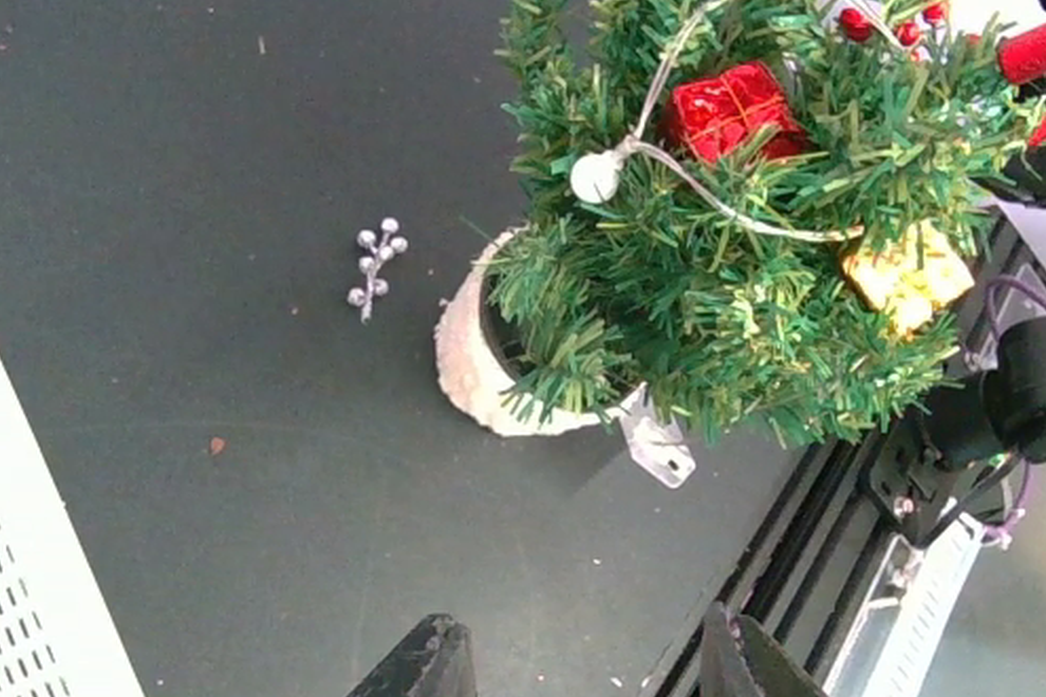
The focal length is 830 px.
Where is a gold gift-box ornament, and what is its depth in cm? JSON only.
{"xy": [907, 271], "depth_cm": 26.9}
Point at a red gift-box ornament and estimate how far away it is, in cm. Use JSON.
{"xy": [734, 108], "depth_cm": 25.7}
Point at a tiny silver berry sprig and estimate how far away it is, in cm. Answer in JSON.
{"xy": [375, 265], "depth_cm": 41.8}
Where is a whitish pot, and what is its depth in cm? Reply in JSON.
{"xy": [484, 362], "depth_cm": 37.8}
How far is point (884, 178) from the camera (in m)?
0.229
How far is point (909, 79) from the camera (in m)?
0.232
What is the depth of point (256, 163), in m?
0.413
